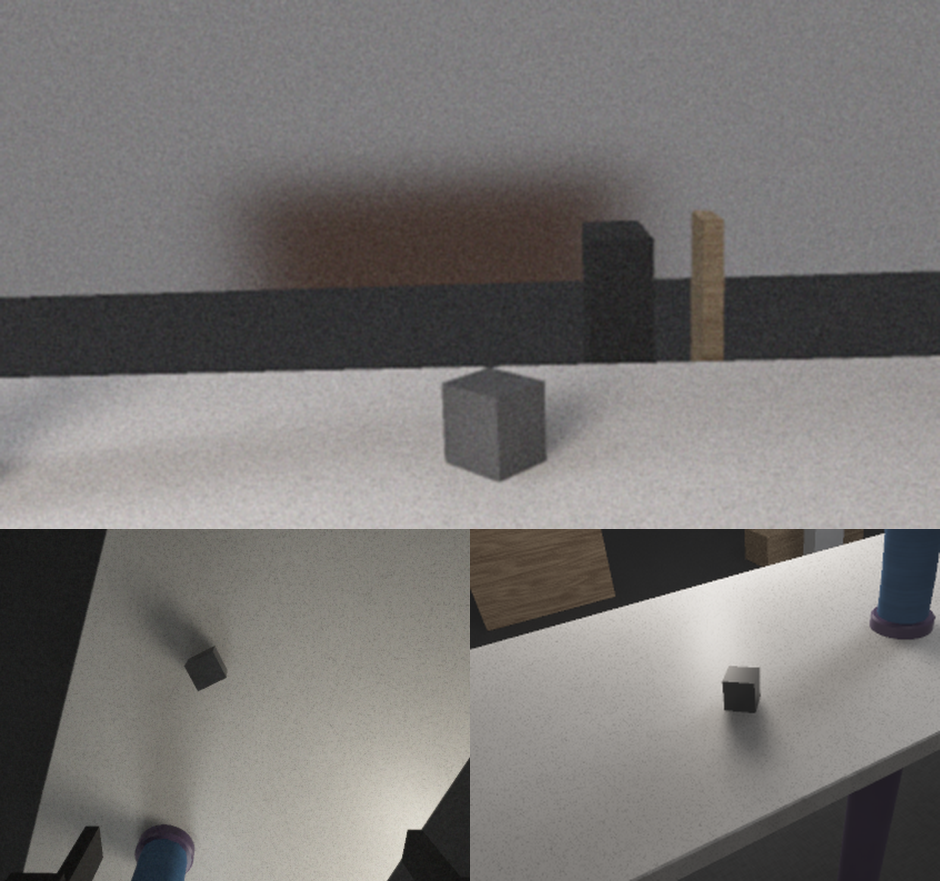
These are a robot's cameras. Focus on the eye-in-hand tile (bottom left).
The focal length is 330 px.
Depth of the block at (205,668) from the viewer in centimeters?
The camera's distance to the block at (205,668) comes out to 39.0 centimetres.
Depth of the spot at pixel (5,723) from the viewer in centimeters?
The camera's distance to the spot at pixel (5,723) comes out to 140.1 centimetres.
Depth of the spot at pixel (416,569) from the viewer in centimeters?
The camera's distance to the spot at pixel (416,569) comes out to 39.6 centimetres.
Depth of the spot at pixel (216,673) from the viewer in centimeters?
The camera's distance to the spot at pixel (216,673) comes out to 39.2 centimetres.
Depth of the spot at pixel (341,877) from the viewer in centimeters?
The camera's distance to the spot at pixel (341,877) comes out to 54.7 centimetres.
